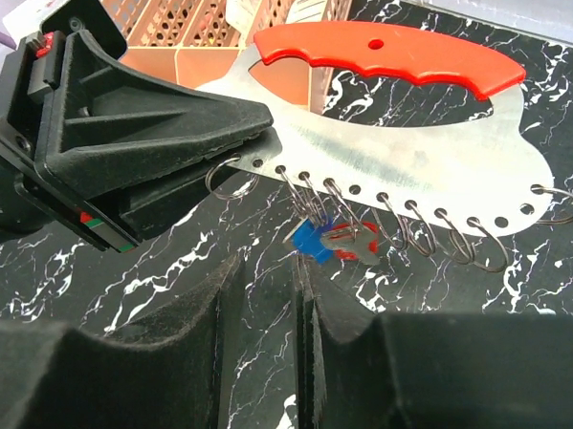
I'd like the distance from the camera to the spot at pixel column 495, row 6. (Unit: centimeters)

The spot at pixel column 495, row 6 has a depth from the camera of 47 centimeters.

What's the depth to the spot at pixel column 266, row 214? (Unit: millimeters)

In this image, the depth of the spot at pixel column 266, row 214 is roughly 419 millimeters.

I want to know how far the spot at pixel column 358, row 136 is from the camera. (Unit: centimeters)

The spot at pixel column 358, row 136 is at a depth of 15 centimeters.

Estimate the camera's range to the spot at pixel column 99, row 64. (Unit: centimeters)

Seen from the camera, the spot at pixel column 99, row 64 lies at a depth of 18 centimeters.

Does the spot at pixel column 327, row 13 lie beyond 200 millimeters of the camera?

Yes.

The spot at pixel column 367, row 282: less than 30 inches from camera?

Yes.

